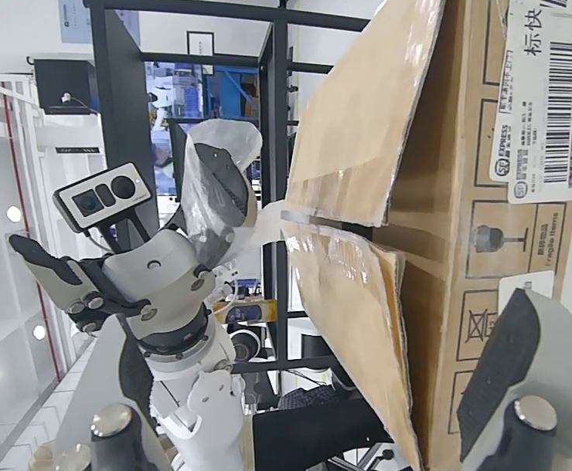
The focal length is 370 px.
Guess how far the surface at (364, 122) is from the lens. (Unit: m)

The depth is 0.19 meters.

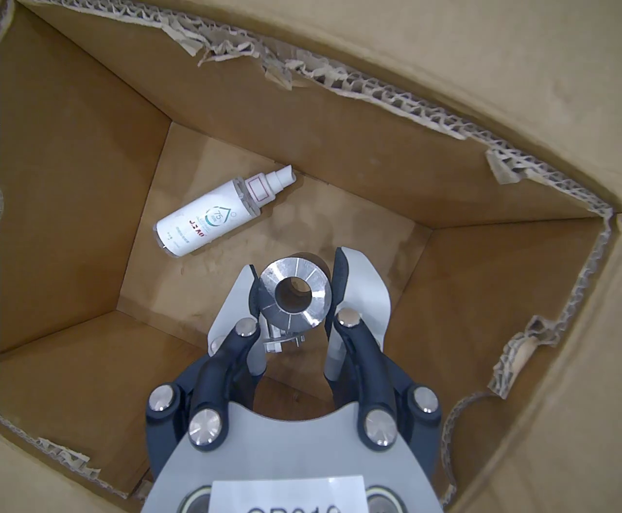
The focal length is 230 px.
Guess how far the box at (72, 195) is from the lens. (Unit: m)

The depth is 0.17 meters.

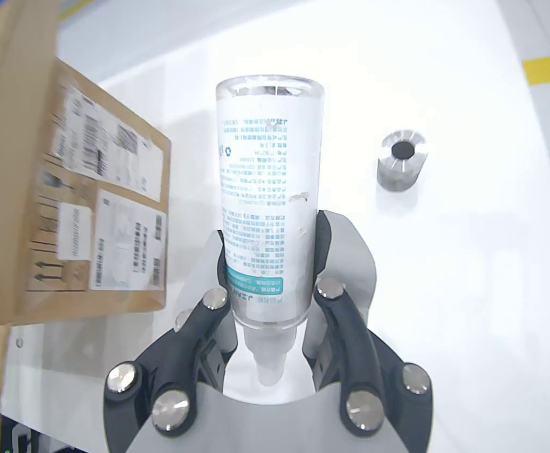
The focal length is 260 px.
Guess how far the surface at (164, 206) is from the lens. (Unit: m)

The depth is 0.35 meters.

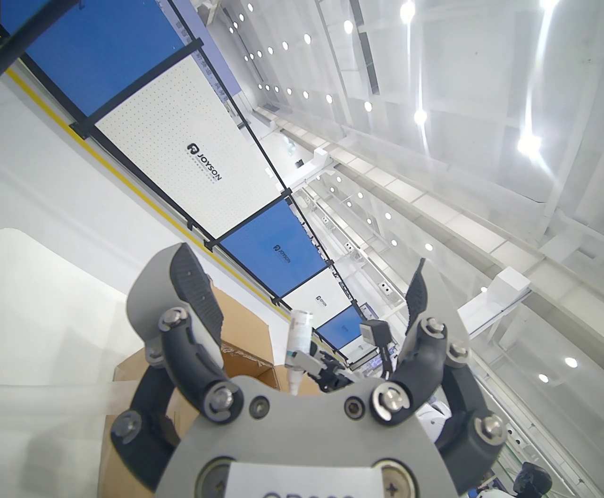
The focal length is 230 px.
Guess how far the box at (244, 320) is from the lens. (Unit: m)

The depth is 0.57 meters.

